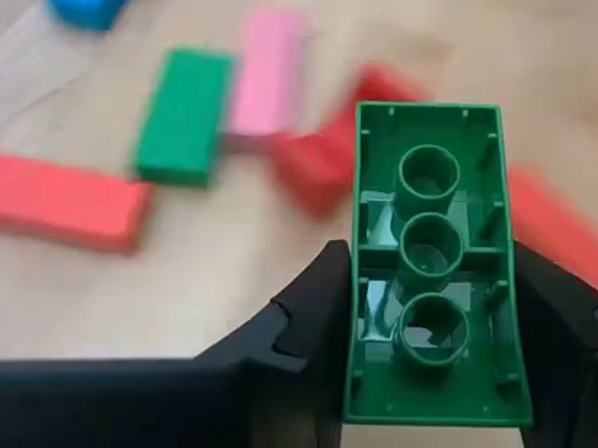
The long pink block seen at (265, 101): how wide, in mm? approx. 25 millimeters
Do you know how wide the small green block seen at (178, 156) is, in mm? approx. 26 millimeters
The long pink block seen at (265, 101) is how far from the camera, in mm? approx. 193 millimeters
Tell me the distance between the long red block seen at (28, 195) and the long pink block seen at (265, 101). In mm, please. approx. 89 millimeters
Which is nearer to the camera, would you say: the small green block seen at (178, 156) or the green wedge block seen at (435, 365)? the green wedge block
